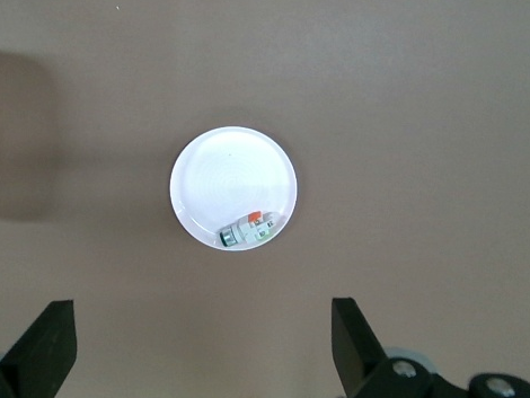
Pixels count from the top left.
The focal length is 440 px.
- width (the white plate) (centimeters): 18.5
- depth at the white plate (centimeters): 64.0
